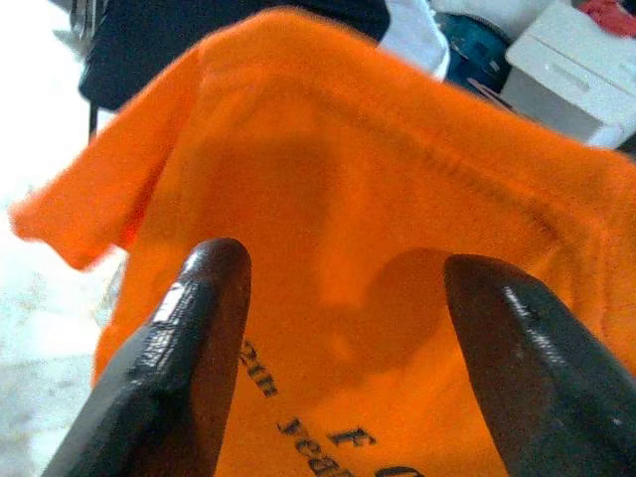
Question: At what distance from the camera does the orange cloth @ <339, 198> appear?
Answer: approx. 113 millimetres

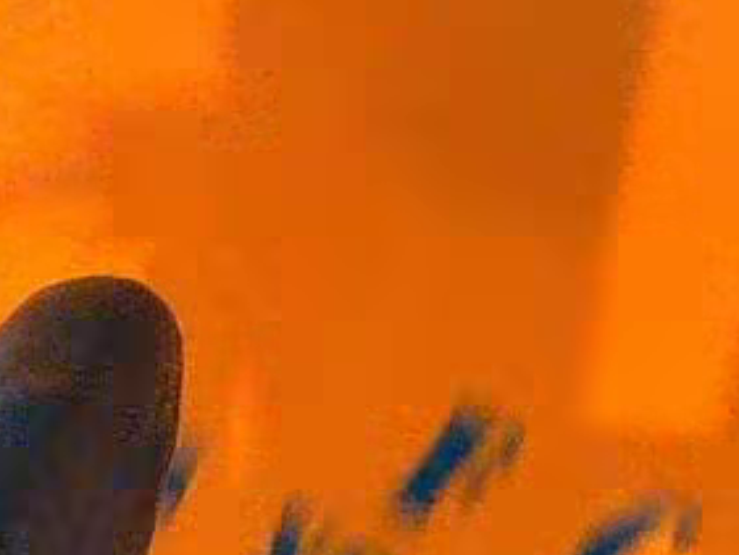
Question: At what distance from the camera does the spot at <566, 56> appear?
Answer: approx. 120 millimetres

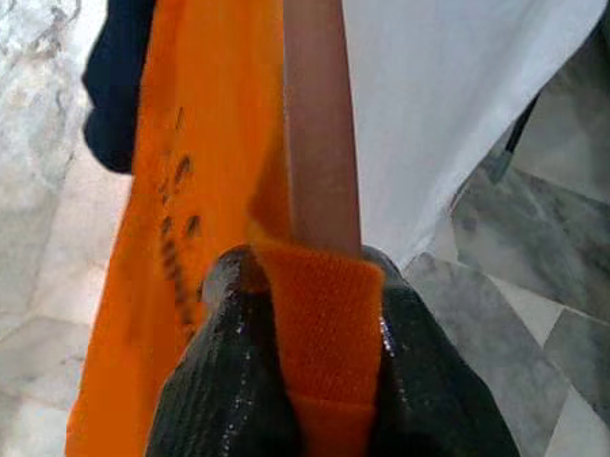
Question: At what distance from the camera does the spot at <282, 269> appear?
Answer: approx. 65 millimetres

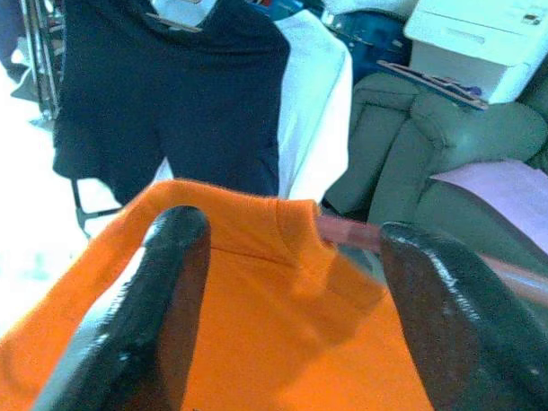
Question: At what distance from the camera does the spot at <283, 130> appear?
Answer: approx. 692 millimetres

